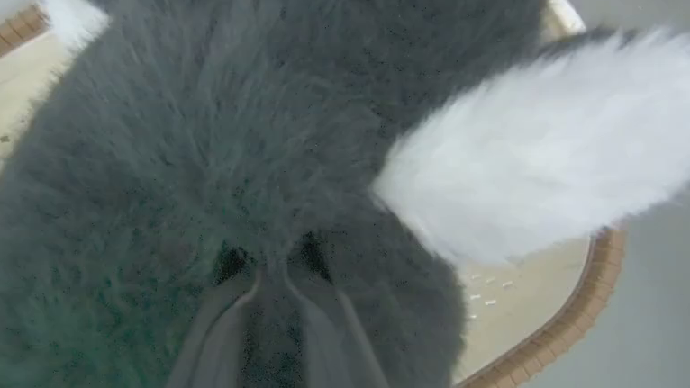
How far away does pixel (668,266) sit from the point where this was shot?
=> 14.9 in
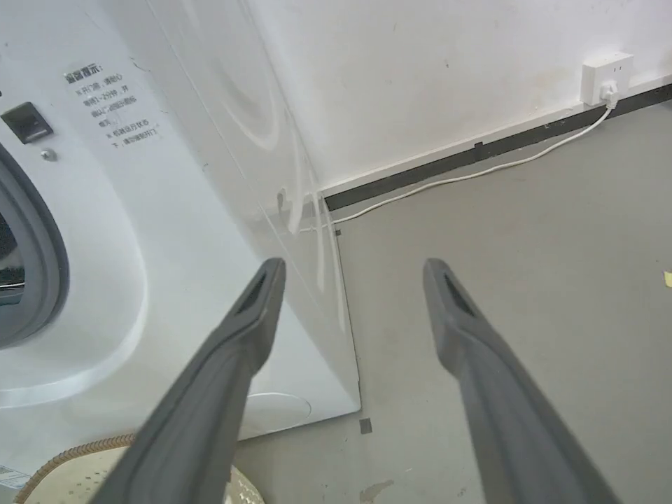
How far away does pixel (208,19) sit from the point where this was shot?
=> 13.3 in
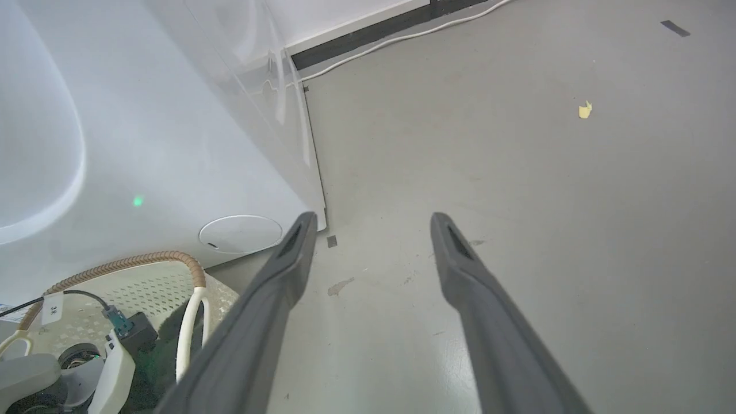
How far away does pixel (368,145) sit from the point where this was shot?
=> 22.6 in
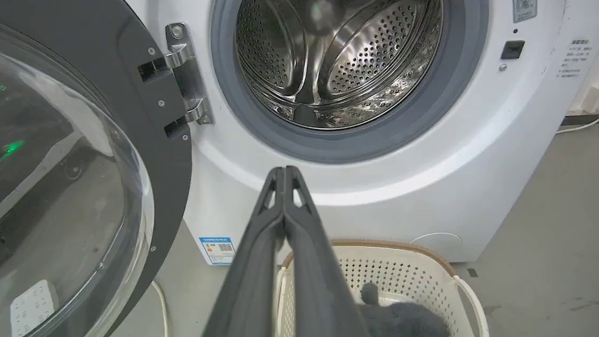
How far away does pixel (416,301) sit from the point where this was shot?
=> 21.5 in
